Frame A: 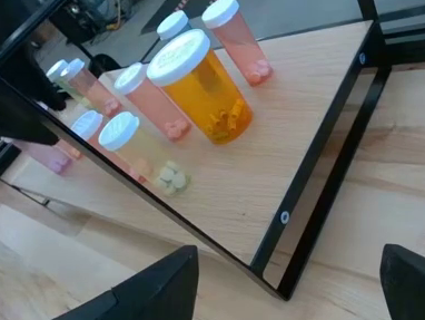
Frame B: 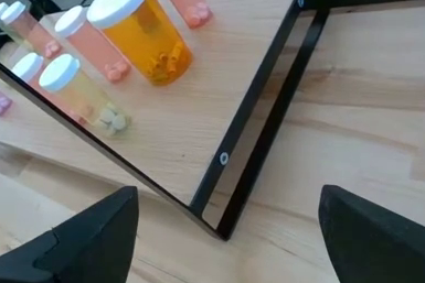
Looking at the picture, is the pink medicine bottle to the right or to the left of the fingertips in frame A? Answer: left
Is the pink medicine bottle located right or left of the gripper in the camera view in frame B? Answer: left
